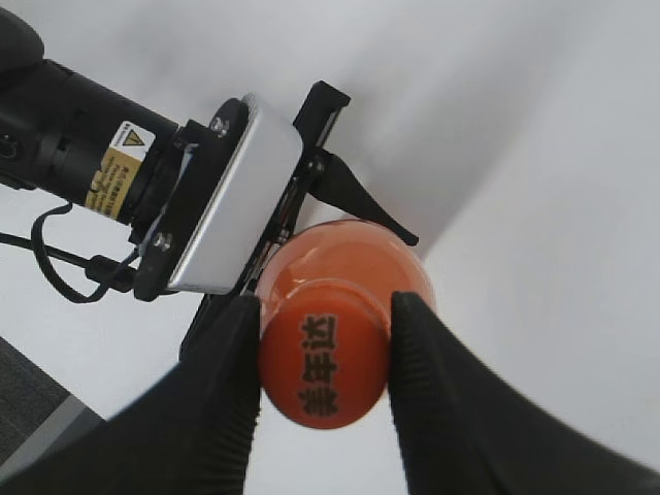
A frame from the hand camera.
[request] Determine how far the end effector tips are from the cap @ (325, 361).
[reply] Estimated at 1.3 centimetres.
